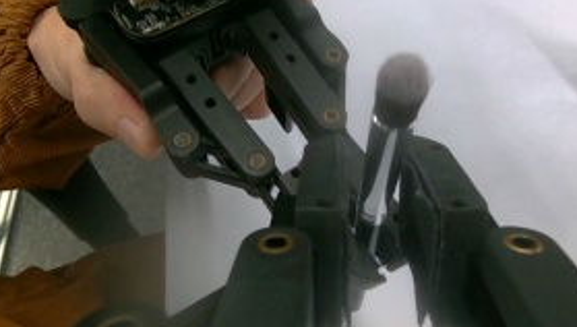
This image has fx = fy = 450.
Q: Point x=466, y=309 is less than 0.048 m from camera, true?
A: No
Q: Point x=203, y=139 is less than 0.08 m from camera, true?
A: No
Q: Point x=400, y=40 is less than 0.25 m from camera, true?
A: No
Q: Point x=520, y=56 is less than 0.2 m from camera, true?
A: No
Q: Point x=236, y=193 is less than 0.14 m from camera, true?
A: No
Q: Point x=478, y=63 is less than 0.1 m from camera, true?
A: No
